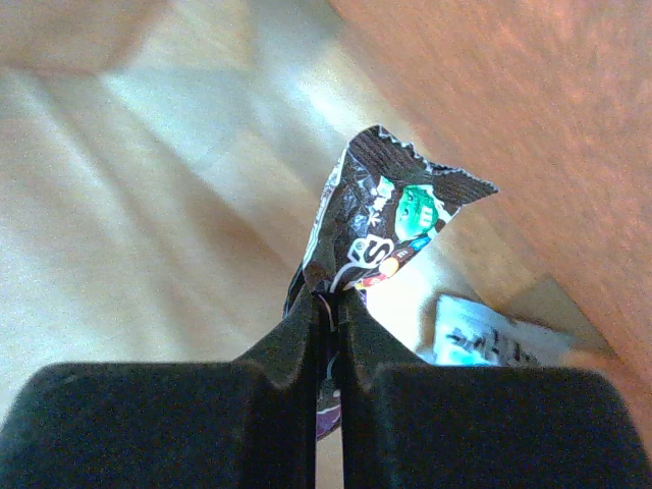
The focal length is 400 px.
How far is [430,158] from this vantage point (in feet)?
1.03

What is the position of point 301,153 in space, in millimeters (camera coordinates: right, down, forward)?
(-21, -63, 261)

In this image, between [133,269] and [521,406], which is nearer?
[521,406]

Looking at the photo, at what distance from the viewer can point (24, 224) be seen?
0.18 m

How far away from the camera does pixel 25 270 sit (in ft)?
0.58

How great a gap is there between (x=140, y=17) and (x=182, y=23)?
0.078ft

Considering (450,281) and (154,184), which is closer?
(154,184)

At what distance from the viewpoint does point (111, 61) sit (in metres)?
0.21

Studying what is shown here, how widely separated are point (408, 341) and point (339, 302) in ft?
0.52

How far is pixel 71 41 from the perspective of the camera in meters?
0.21

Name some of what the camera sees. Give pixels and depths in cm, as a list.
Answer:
- light-blue packet [484, 330]: 30.2 cm
- dark purple-brown candy packet [392, 218]: 12.7 cm

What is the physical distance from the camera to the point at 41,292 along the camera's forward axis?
17.9cm

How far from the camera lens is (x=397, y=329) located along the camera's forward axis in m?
0.27

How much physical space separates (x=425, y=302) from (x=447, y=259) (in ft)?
0.14

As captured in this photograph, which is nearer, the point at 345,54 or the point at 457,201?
the point at 457,201

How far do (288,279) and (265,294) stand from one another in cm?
1.7

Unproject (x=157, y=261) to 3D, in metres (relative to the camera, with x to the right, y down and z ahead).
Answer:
(-0.090, 0.006, 0.204)

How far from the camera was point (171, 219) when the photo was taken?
0.21 metres
